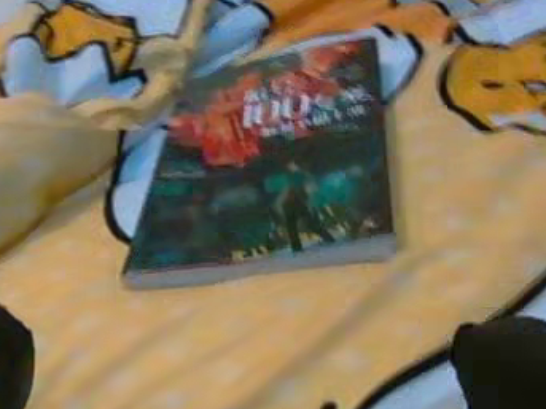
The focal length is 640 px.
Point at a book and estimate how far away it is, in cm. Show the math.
Position in the image: (273, 179)
Opposite edges: (154, 176), (385, 149)
Size in pixels = √((385 - 154)² + (176 - 149)²) = 233 px
Physical size ≈ 13.7 cm
Depth = focal length × physical size / size in pixels = 640 × 13.7 / 233 = 37.6 cm
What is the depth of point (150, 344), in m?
0.30
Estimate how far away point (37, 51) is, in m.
0.47
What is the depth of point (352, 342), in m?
0.26
